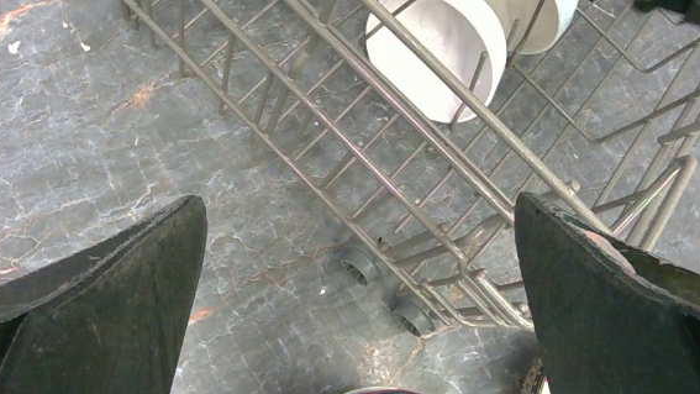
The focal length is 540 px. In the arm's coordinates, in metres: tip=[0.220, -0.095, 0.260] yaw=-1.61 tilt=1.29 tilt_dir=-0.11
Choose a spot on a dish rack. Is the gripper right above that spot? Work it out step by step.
Dish rack: at (257, 14)
Going straight down, the gripper lands at: (268, 303)
Gap right in the image ≈ -0.025 m
Gap up in the image ≈ 0.234 m
Image right, in the arm's axes = (cos(yaw), sin(yaw)) = (cos(-1.61), sin(-1.61)) = (-0.039, -0.999)
Image up, in the arm's axes = (-sin(yaw), cos(yaw)) = (0.999, -0.039)
Move = gap right × image right + gap up × image up = -0.025 × (-0.039, -0.999) + 0.234 × (0.999, -0.039) = (0.235, 0.016) m
Target = tip + move = (0.220, -0.095) + (0.235, 0.016) = (0.455, -0.079) m
Length of the move = √(0.235² + 0.016²) = 0.236 m
Lined up (within 0.02 m)? 0.236 ≥ 0.02, so no
